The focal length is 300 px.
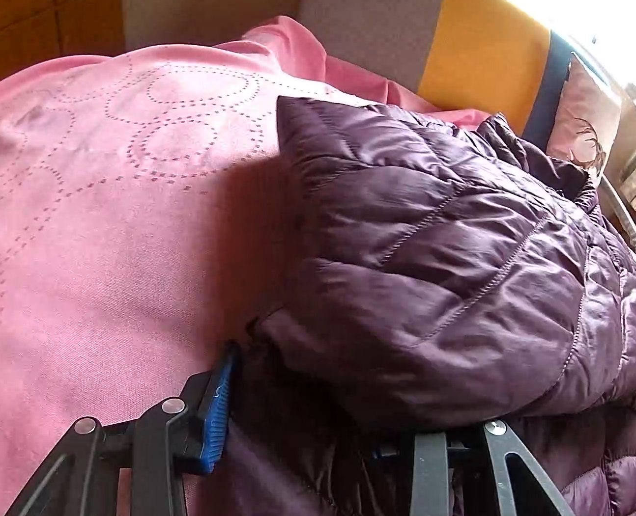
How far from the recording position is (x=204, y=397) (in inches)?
3.07

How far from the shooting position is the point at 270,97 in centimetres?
23.2

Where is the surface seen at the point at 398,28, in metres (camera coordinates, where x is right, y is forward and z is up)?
(0.227, 0.606, 0.605)

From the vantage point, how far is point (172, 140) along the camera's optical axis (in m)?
0.17

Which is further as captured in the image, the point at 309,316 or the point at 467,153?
the point at 467,153

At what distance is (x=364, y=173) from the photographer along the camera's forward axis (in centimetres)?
11.4

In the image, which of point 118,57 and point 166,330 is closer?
point 166,330

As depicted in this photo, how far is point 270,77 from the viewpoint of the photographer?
26.8 cm

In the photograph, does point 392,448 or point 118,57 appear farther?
point 118,57

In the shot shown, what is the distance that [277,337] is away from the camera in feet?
0.32

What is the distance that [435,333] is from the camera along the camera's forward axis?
0.254 feet

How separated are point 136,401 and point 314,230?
9.4 cm

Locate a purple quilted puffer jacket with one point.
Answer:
(437, 252)

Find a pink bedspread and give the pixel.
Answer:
(68, 223)

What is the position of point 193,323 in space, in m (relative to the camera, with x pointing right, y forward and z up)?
(-0.050, 0.112, -0.026)

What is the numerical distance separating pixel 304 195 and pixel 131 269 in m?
0.09

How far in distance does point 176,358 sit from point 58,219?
0.386 ft

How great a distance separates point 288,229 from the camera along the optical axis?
5.74 inches

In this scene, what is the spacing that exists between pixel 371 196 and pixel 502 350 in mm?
68
